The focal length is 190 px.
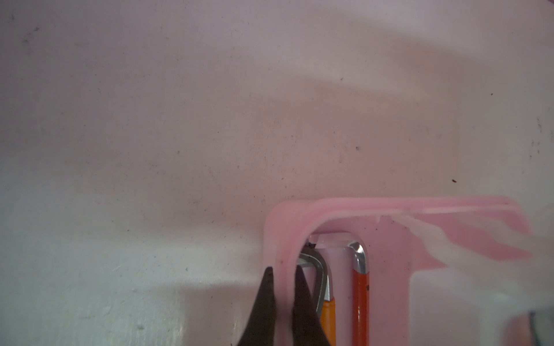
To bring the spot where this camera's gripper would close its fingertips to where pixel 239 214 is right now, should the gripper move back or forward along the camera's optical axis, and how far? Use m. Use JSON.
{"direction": "forward", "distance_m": 0.043}

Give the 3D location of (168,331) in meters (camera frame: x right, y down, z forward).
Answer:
(-0.071, 0.097, 0.124)

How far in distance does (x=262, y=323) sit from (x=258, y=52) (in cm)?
15.0

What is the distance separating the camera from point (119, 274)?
0.12 m

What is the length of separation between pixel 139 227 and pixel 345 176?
0.491 ft

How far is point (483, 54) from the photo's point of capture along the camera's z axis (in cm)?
21.0

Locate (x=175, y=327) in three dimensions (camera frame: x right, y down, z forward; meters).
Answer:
(-0.068, 0.095, 0.126)

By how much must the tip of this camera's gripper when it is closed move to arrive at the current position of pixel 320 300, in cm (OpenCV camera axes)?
(3.0, 3.7, 4.4)

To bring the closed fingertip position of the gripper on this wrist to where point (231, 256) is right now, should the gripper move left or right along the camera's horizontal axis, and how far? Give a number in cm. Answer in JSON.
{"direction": "left", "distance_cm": 3.2}

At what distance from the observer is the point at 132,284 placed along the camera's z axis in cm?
11.9

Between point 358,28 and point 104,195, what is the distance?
0.22m

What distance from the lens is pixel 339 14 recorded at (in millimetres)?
162

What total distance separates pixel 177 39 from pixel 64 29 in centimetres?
5.9

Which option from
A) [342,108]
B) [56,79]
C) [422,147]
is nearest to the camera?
[56,79]

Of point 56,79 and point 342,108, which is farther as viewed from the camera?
point 342,108

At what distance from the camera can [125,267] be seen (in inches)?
4.64

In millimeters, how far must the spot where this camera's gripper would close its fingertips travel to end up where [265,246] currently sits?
48

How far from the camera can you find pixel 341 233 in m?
0.15

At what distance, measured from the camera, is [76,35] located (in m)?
0.11

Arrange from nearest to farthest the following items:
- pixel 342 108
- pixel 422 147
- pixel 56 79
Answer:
1. pixel 56 79
2. pixel 342 108
3. pixel 422 147

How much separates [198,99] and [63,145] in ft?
0.26

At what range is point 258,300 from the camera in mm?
72

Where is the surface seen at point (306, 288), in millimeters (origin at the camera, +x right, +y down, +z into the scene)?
(11, 45, 79)

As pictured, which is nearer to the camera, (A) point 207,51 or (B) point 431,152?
(A) point 207,51

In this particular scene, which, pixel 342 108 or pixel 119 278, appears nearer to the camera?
pixel 119 278

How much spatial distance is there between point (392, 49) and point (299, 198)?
0.502 ft

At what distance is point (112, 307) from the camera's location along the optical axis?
0.12 metres
